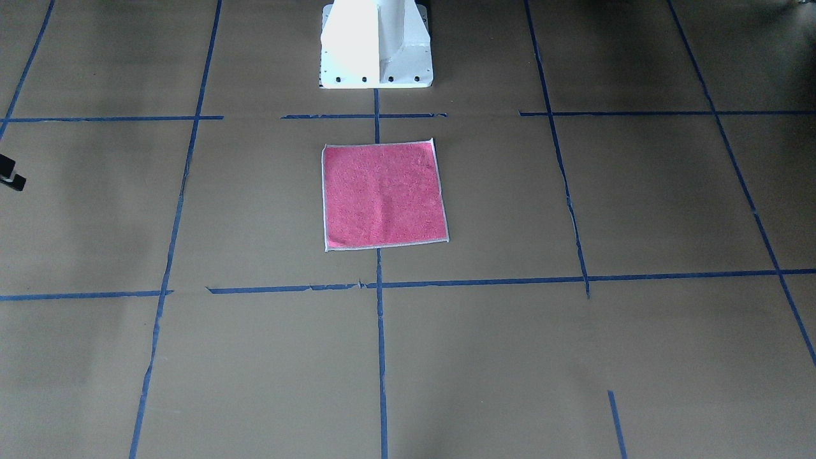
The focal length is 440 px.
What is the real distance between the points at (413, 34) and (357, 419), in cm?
85.8
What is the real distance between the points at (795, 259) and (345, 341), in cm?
91.2
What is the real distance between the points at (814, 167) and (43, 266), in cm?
161.5
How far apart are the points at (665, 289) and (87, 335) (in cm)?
106.8
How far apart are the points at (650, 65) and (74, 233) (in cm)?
133.4
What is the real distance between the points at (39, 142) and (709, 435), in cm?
140.8
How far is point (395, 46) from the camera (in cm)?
102.9
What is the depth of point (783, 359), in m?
0.811
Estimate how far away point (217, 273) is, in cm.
83.0
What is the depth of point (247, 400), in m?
0.746
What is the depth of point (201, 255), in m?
0.841
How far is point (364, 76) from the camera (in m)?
1.016
